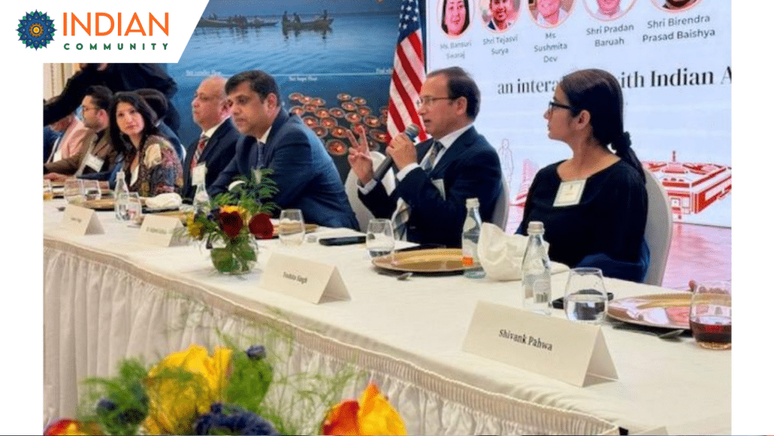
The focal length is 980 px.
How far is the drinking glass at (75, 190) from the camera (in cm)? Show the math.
Edge pixels: (74, 178), (74, 203)
Actual size ≈ 11.2 cm
Size in the image = 203 − 178 = 25 px
Distance from the camera = focal length × actual size / size in the image = 980 × 11.2 / 25 = 439.0 cm
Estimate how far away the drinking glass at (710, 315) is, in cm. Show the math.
Edge pixels: (710, 282), (710, 349)
Actual size ≈ 9.8 cm
Size in the image = 349 − 282 = 67 px
Distance from the camera = focal length × actual size / size in the image = 980 × 9.8 / 67 = 143.3 cm
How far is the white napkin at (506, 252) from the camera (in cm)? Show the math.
Edge pixels: (494, 224), (494, 280)
Actual size ≈ 11.8 cm
Size in the image = 280 − 224 = 56 px
Distance from the camera = focal length × actual size / size in the image = 980 × 11.8 / 56 = 206.5 cm
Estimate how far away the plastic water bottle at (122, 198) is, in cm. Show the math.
Edge pixels: (122, 168), (121, 220)
Actual size ≈ 19.0 cm
Size in the image = √((122 − 121)² + (220 − 168)²) = 52 px
Distance from the camera = focal length × actual size / size in the image = 980 × 19.0 / 52 = 358.1 cm
